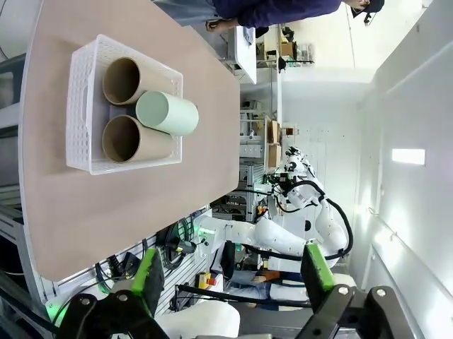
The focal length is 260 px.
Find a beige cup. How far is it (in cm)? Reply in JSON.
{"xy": [128, 141], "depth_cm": 46.6}
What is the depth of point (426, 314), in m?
1.826
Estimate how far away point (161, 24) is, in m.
0.590
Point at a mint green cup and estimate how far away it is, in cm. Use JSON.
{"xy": [167, 113], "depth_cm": 41.6}
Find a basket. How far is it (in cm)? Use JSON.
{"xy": [88, 109], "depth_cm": 31.7}
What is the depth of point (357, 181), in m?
4.518
